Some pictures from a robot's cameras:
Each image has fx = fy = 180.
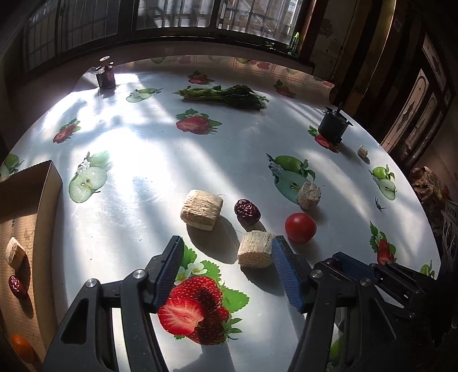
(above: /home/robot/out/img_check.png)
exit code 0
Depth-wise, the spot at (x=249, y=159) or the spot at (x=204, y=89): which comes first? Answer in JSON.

{"estimate": "spot at (x=249, y=159)"}

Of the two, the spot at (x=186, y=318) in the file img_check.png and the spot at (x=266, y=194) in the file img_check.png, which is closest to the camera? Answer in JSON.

{"estimate": "spot at (x=186, y=318) in the file img_check.png"}

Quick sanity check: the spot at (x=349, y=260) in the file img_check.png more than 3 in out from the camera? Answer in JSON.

{"estimate": true}

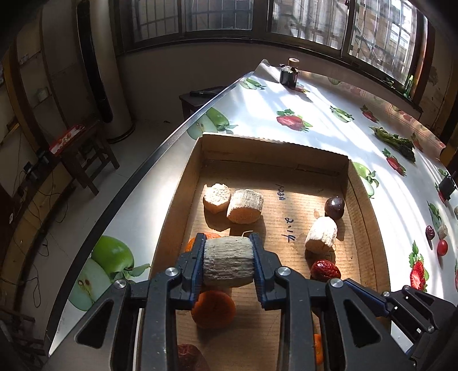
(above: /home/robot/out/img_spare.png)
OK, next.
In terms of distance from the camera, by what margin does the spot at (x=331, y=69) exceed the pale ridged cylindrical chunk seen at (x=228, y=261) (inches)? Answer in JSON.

{"estimate_in": 27.7}

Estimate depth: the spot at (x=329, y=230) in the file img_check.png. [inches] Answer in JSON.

{"estimate_in": 7.2}

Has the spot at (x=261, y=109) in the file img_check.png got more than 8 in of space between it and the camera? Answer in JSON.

{"estimate": true}

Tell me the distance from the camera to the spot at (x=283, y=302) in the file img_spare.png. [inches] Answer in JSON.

{"estimate_in": 2.6}

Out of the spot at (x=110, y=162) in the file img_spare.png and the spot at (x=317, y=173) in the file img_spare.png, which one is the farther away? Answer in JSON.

{"estimate": "spot at (x=110, y=162) in the file img_spare.png"}

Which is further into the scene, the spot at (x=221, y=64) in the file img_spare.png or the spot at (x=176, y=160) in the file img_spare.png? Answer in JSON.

{"estimate": "spot at (x=221, y=64) in the file img_spare.png"}

